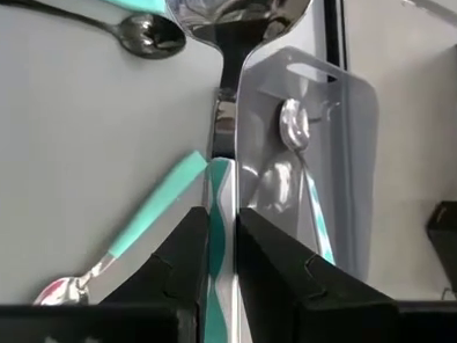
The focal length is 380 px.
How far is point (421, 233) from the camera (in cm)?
214.7
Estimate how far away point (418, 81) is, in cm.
219.5
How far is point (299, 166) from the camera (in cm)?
39.0
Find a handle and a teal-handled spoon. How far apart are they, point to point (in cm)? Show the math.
Handle: at (184, 173), depth ~ 31.6 cm
Teal-handled spoon: at (65, 292), depth ~ 26.1 cm
Gap across the image ~ 11.6 cm
Depth gap = 31.6 - 26.1 = 5.5 cm
Total distance = sqrt(gap across the image**2 + depth gap**2) = sqrt(11.6**2 + 5.5**2) = 12.8 cm
